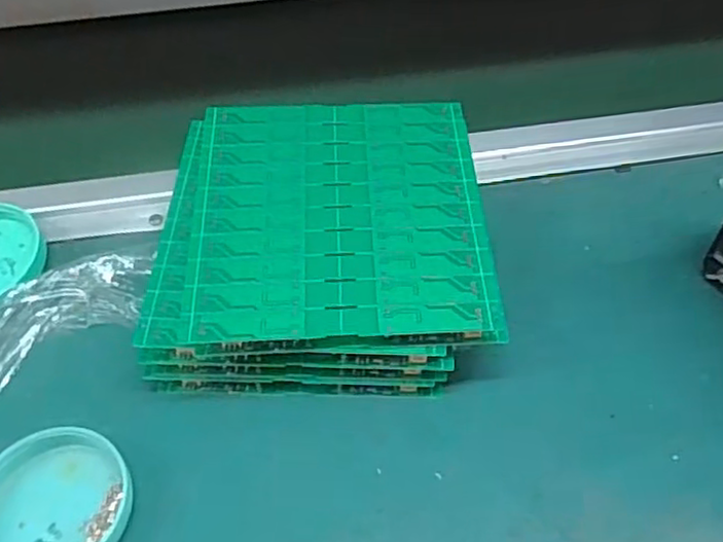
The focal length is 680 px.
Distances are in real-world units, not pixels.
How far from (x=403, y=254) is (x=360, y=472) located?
0.324 ft

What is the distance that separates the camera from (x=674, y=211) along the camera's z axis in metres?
0.385

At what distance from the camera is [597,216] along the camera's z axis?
15.46 inches

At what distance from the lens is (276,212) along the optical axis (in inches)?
12.63

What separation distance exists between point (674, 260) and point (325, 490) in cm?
22.1

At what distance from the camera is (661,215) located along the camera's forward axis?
386 mm

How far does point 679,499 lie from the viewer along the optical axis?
292mm

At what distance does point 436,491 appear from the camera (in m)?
0.297

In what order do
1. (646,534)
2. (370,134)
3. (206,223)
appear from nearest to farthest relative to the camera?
(646,534) < (206,223) < (370,134)

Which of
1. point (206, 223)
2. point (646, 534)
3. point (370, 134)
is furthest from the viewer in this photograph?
point (370, 134)

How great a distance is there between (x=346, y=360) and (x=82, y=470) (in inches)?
5.06

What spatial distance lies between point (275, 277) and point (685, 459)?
0.652 ft

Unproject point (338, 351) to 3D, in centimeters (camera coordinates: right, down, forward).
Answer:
(-1.0, 3.5, 30.0)

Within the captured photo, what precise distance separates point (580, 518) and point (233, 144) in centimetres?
23.7

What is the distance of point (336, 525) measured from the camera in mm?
290

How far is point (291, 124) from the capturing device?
35.3 cm

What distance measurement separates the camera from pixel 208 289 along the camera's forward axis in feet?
0.974

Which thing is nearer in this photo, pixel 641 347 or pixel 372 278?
pixel 372 278

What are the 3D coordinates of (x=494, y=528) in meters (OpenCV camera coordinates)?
(0.055, 0.107, 0.286)

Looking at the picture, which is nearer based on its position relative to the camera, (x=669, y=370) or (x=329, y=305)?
(x=329, y=305)

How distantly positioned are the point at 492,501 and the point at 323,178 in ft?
0.548

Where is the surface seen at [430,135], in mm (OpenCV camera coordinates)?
(36, -71, 350)

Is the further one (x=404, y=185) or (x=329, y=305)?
(x=404, y=185)
